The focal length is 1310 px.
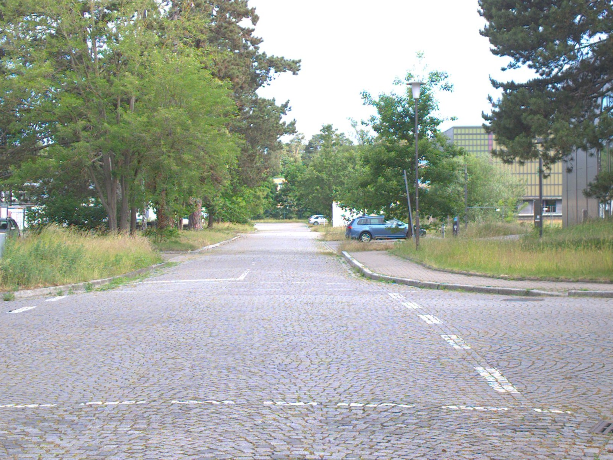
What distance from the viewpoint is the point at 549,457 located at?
8513mm

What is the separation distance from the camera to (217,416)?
31.7 ft

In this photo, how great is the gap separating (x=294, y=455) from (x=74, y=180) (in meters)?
51.0

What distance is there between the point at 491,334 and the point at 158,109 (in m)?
39.5

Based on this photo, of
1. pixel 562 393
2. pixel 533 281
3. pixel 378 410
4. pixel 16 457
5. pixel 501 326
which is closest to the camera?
pixel 16 457

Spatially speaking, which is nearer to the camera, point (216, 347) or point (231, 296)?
point (216, 347)

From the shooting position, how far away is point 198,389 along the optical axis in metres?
11.0

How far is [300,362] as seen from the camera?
42.3 feet

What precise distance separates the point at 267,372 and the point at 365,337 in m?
3.57

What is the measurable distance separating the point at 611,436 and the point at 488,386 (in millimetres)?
2077

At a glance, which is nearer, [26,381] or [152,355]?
[26,381]

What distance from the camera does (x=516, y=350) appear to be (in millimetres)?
14041

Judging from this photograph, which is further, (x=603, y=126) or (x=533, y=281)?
(x=603, y=126)

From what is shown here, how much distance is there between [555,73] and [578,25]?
604cm

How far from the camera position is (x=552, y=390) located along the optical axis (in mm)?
11436

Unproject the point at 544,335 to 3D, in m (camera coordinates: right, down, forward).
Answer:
(2.89, 1.27, 15.92)

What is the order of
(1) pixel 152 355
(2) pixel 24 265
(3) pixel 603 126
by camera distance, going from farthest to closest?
(3) pixel 603 126
(2) pixel 24 265
(1) pixel 152 355

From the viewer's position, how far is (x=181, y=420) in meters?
9.57

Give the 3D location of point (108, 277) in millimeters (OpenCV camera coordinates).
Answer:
(-4397, 1045, 29111)

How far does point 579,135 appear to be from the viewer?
126 ft

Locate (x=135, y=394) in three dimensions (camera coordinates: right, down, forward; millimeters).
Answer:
(-1407, 1344, 10816)

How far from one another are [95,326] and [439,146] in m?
34.7

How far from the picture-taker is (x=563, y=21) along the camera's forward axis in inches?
1568
